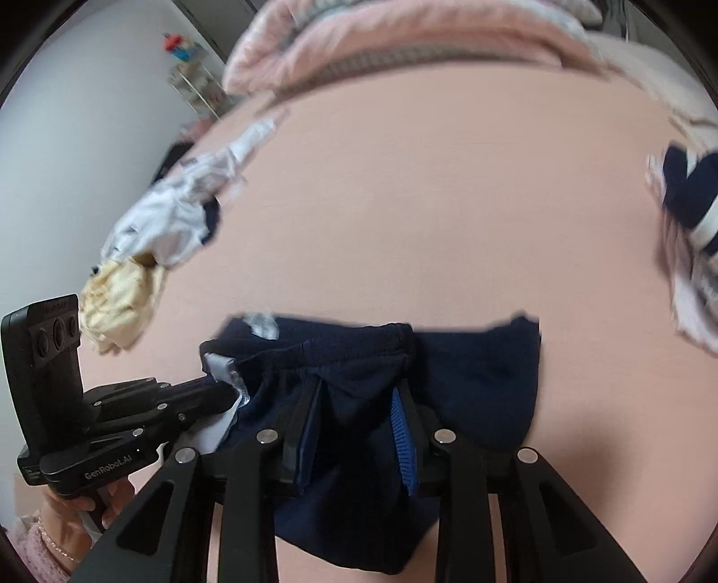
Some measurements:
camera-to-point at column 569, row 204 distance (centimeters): 15
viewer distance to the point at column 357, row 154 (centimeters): 29
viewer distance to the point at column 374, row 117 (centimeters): 33
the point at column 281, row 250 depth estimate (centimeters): 25
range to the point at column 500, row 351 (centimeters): 13
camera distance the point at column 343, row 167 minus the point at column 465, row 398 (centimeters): 16
